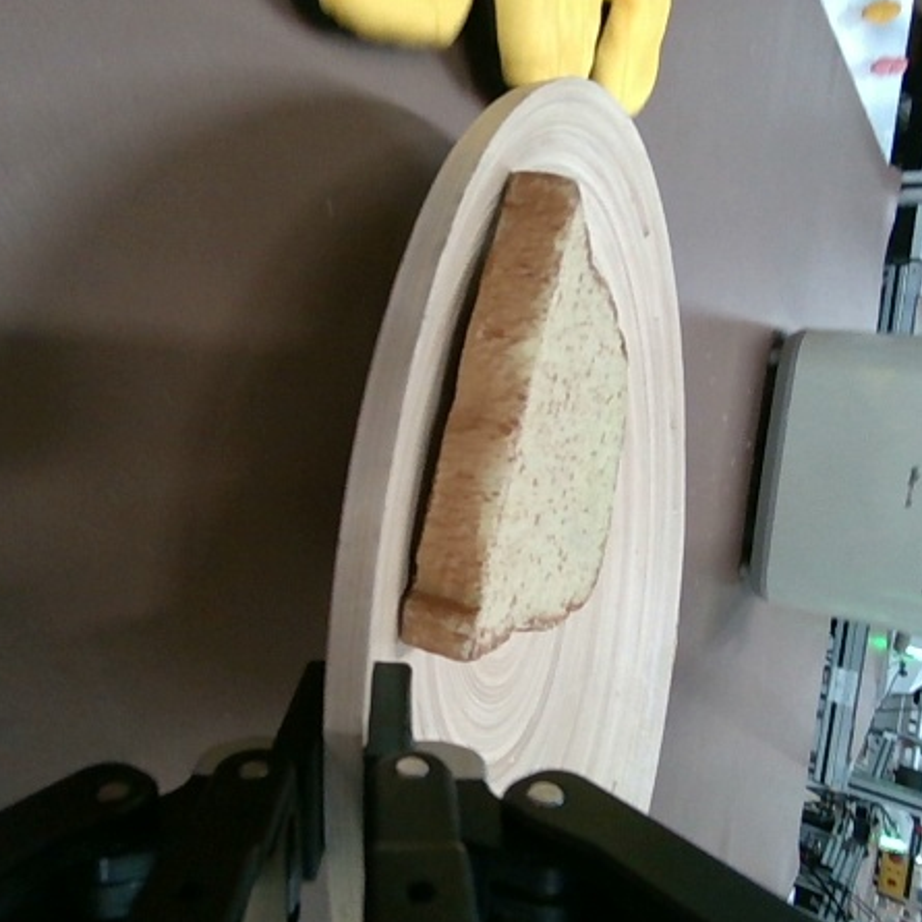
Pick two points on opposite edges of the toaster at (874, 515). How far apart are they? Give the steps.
True size: about 23.9 cm
Edge pixels: (858, 621), (903, 334)
Size in pixels = sqrt((903 - 858)^2 + (621 - 334)^2) = 291 px
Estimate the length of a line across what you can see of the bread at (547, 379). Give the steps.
True size: about 9.9 cm
Edge pixels: (486, 652), (583, 218)
Size in pixels = sqrt((583 - 486)^2 + (652 - 218)^2) = 445 px
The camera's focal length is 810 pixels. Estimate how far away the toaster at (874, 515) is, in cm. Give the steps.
Depth = focal length * true size / size in pixels = 810 * 23.9 / 291 = 66.5 cm
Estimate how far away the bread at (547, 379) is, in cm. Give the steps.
Depth = focal length * true size / size in pixels = 810 * 9.9 / 445 = 18.0 cm
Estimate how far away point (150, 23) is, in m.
0.180
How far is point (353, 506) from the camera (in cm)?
13.9
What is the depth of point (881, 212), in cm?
113.6
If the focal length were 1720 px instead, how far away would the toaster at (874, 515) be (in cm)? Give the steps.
Depth = focal length * true size / size in pixels = 1720 * 23.9 / 291 = 141.3 cm
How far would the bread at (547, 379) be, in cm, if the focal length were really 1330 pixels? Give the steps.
Depth = focal length * true size / size in pixels = 1330 * 9.9 / 445 = 29.6 cm
